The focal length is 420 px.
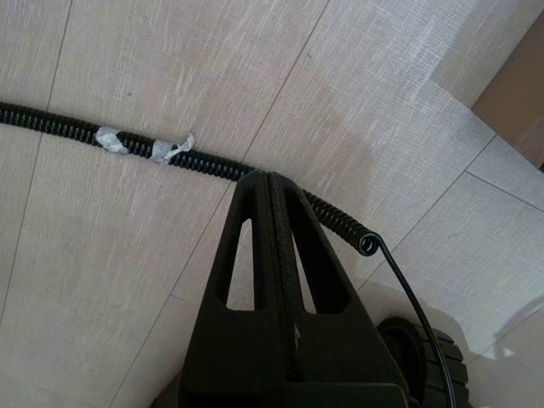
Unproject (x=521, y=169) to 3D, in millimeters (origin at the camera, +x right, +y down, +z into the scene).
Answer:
(247, -35, 440)

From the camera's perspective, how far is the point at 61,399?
2.188ft

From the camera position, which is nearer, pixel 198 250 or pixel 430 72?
pixel 430 72

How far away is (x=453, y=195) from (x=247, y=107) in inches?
9.27

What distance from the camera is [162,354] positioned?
1.965 ft

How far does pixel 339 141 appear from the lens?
427 mm

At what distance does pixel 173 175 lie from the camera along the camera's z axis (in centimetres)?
44.8

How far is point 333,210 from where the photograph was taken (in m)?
0.405

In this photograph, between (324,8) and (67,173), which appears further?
(67,173)

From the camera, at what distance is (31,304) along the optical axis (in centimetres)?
55.8

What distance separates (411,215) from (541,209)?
0.429 feet

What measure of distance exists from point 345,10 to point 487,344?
459 mm

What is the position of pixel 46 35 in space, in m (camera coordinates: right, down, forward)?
(-0.212, -0.160, 0.371)

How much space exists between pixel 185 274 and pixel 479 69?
0.384 metres

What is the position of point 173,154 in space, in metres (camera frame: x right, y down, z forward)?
(-0.099, -0.050, 0.409)

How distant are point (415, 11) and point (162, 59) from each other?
22.7 cm

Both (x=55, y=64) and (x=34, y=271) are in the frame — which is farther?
(x=34, y=271)

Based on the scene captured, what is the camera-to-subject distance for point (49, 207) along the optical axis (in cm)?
47.3

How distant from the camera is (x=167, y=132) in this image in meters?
0.422

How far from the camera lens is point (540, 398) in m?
0.623

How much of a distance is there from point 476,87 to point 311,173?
169 millimetres
